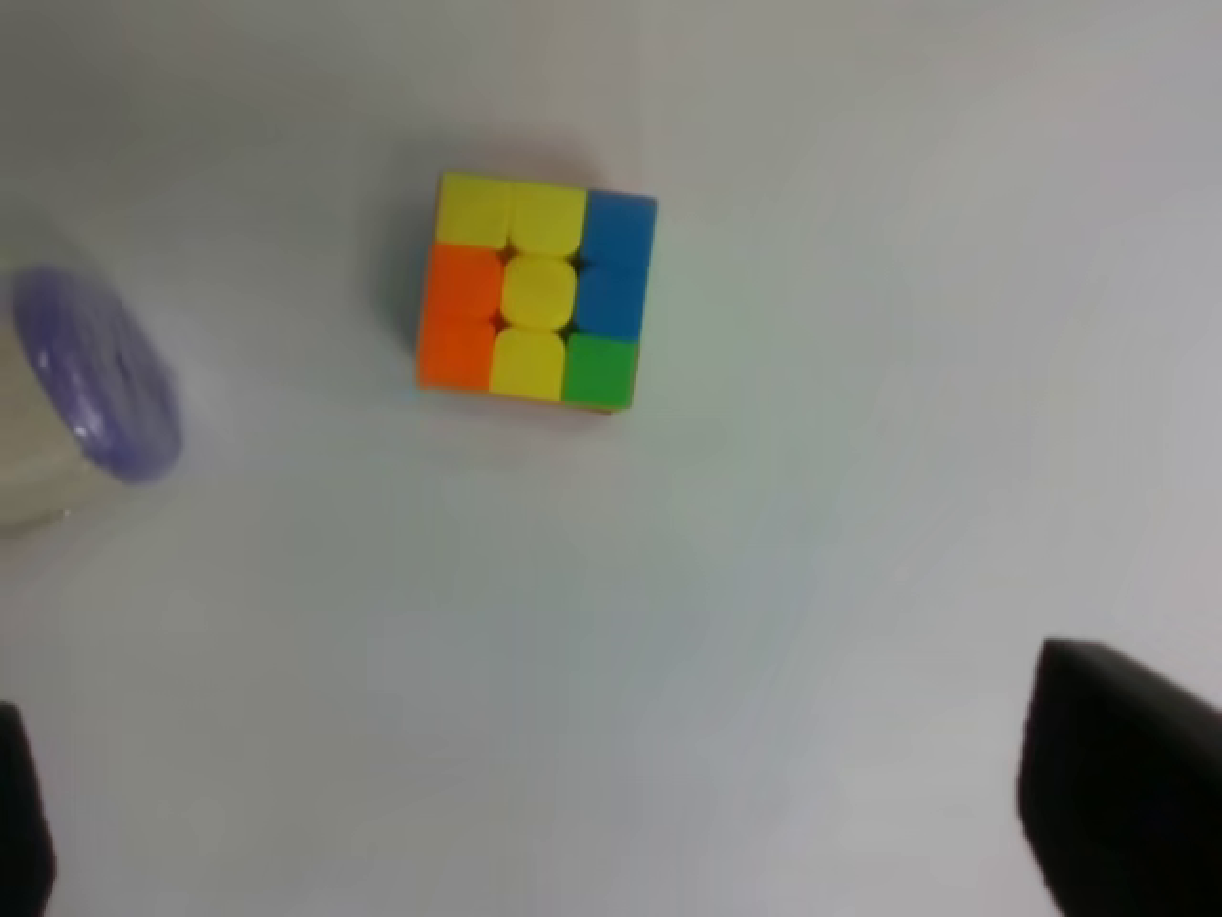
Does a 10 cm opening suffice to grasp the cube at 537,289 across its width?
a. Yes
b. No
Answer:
a. Yes
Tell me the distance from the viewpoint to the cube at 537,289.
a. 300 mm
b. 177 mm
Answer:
a. 300 mm
